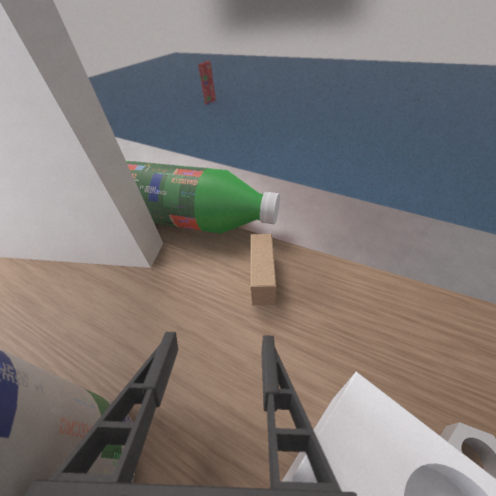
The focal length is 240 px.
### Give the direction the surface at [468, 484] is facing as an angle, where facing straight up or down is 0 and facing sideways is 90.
89°.

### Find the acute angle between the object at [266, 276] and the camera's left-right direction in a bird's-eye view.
90°.

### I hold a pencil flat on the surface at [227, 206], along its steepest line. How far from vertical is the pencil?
27°.

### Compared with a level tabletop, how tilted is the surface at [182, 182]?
25°.

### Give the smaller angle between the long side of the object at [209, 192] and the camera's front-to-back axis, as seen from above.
71°.

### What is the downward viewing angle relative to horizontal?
47°.

